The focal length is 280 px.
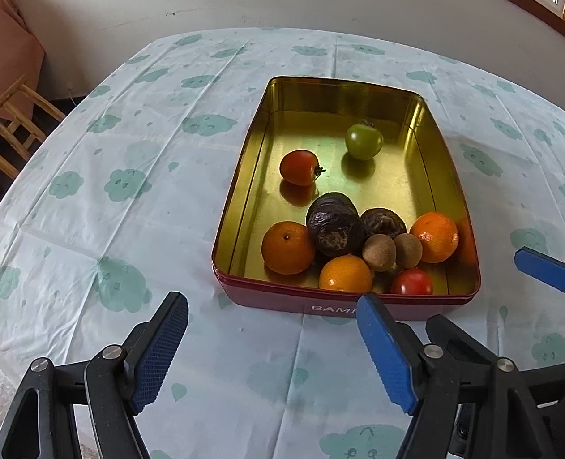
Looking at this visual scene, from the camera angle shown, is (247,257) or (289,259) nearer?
(289,259)

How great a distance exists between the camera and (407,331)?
0.083m

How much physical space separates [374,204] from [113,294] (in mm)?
233

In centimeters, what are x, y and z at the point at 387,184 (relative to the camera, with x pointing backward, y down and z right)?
(-24.3, -4.2, 9.9)

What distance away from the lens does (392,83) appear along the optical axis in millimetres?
352

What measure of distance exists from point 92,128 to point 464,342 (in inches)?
18.28

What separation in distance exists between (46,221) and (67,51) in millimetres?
1742

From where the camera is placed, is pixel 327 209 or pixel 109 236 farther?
pixel 109 236

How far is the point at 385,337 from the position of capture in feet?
0.273

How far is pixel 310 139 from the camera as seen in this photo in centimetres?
27.5

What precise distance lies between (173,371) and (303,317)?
3.84 inches

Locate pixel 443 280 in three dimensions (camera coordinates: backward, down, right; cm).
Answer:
(-18.9, 4.0, 12.7)

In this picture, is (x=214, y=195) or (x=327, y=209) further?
(x=214, y=195)

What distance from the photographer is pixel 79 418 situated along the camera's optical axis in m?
0.129

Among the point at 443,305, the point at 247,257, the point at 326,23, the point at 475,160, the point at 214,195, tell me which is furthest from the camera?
the point at 326,23

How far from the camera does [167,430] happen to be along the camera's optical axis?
13.6cm

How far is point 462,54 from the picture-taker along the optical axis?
2.263ft

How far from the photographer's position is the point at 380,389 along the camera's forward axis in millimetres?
152

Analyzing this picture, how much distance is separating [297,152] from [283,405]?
0.195 m

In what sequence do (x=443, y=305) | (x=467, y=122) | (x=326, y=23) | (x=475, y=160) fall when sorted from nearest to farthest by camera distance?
(x=443, y=305)
(x=475, y=160)
(x=467, y=122)
(x=326, y=23)

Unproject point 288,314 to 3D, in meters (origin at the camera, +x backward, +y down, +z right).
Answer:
(-0.183, 0.058, 0.004)

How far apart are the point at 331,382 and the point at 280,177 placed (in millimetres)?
175

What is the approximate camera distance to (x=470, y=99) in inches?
13.54
